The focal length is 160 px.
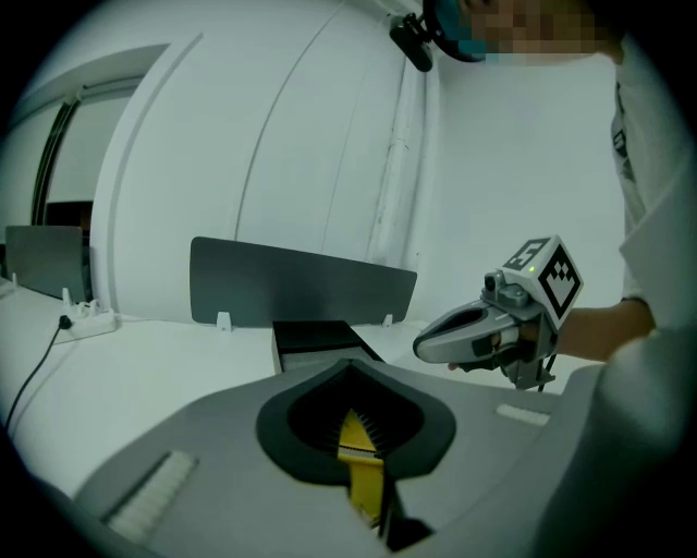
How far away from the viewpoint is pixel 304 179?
0.519 m

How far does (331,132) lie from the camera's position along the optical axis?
512mm

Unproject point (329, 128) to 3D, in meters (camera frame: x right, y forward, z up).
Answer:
(-0.076, 0.503, 0.583)

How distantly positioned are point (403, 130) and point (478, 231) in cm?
60.8

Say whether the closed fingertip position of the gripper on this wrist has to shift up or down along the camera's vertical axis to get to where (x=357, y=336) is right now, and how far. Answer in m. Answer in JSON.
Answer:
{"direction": "down", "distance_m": 0.096}

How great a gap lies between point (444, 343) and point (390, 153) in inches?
30.77

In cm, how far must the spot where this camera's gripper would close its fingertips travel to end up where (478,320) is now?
13.1

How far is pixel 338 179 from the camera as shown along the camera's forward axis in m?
0.575

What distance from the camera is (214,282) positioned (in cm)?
36.0

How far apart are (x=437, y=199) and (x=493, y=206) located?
31.1 centimetres

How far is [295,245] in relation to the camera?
22.19 inches

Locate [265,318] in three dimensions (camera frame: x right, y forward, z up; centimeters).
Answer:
(-25.1, 45.4, -12.1)

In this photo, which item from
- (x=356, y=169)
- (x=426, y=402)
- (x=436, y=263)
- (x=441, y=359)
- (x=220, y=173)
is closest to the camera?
(x=426, y=402)

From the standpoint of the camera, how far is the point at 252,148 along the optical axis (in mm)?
409

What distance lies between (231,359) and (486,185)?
1250mm

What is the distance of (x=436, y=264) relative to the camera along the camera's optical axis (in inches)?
34.31

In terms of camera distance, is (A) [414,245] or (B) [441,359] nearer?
(B) [441,359]

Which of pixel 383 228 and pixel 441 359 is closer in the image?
pixel 441 359

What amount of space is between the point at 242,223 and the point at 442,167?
3.667ft

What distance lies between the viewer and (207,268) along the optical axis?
1.129 feet

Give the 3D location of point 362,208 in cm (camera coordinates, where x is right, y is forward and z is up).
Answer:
(5.4, 65.2, 29.0)

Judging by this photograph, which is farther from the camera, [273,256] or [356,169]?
[356,169]

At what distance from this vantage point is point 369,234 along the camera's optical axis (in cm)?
69.9

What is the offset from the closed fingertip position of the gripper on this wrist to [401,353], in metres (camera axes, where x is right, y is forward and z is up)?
(0.165, 0.394, -0.197)

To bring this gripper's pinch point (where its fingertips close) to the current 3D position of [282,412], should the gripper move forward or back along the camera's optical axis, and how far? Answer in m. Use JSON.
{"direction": "back", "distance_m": 0.065}

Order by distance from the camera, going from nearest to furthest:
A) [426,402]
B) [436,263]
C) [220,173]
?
[426,402], [220,173], [436,263]

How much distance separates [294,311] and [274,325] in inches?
5.09
